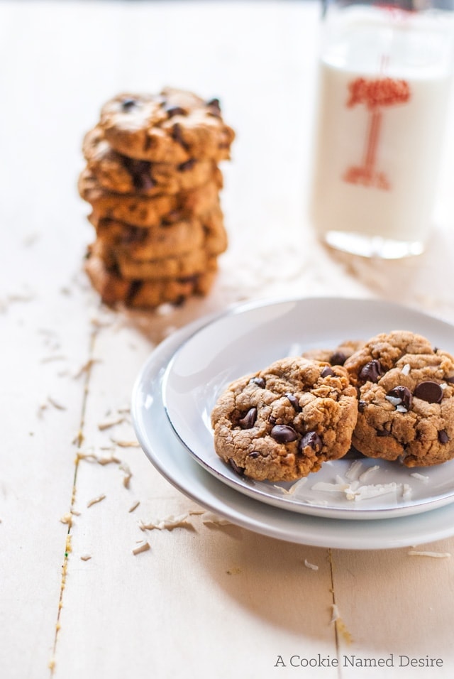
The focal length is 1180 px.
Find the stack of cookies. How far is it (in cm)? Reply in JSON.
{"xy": [154, 197], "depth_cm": 64.4}
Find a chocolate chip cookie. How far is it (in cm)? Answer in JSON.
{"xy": [285, 420], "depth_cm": 51.3}
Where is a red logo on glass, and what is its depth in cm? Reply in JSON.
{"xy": [375, 109], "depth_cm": 69.7}
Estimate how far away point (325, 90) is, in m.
0.711
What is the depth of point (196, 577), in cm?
51.1
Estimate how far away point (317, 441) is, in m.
0.502
